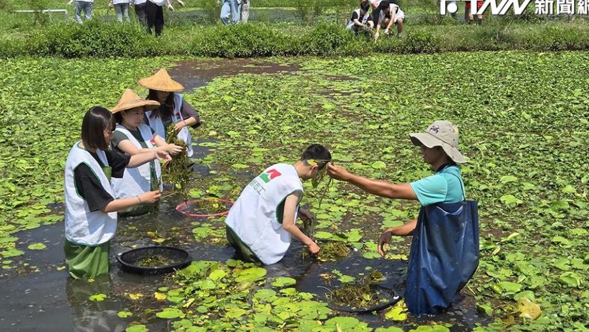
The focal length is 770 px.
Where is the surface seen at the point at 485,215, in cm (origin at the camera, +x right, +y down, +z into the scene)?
(168, 44, 677)

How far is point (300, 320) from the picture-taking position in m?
4.86

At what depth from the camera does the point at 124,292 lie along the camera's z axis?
17.4ft

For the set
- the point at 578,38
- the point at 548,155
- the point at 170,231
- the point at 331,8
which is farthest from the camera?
the point at 331,8

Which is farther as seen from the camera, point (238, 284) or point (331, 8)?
point (331, 8)

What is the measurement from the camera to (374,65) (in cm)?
1498

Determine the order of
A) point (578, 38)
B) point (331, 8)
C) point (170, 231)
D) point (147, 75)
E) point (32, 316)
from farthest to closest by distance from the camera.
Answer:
1. point (331, 8)
2. point (578, 38)
3. point (147, 75)
4. point (170, 231)
5. point (32, 316)

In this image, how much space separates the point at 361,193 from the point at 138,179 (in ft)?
7.03

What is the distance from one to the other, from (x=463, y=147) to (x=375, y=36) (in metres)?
8.72

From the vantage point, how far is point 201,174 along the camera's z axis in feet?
26.9

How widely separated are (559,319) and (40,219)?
14.5 ft

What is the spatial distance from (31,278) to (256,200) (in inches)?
68.0

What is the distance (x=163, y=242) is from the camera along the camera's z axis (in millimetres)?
6349

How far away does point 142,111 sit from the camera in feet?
22.0

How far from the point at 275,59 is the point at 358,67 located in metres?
2.23

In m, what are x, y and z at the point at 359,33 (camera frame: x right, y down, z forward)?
(1.48, -3.00, 17.40)

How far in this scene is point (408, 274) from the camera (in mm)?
4939

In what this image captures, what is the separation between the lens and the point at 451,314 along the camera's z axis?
16.4ft

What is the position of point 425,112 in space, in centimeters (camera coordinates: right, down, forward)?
(186, -77, 1091)

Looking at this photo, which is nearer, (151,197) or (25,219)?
(151,197)

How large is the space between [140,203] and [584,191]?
167 inches

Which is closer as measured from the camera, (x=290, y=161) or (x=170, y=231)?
(x=170, y=231)

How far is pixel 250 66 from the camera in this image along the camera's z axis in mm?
15249
